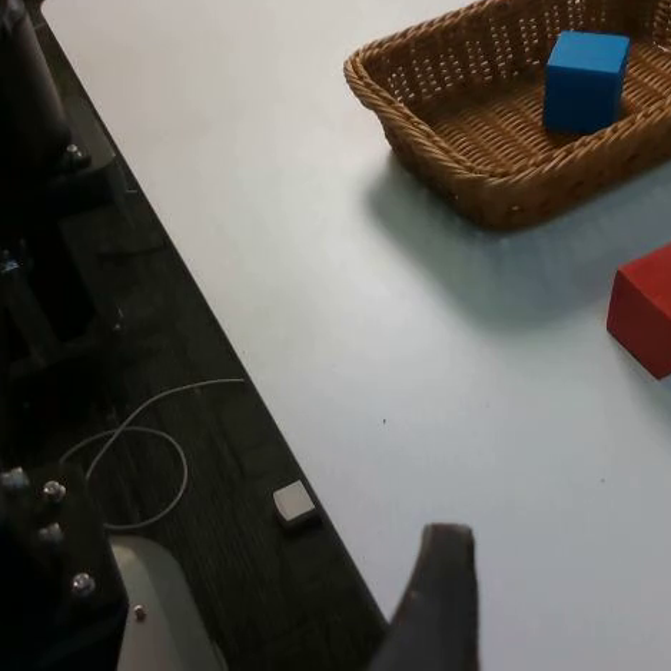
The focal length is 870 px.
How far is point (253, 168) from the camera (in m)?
0.653
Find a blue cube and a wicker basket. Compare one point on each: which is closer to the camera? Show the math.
Blue cube: at (585, 69), depth ≈ 60.4 cm
Wicker basket: at (451, 85), depth ≈ 67.9 cm
Compare the depths: 60.4 < 67.9
Answer: blue cube
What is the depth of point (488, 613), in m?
0.409
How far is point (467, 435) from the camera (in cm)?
47.9
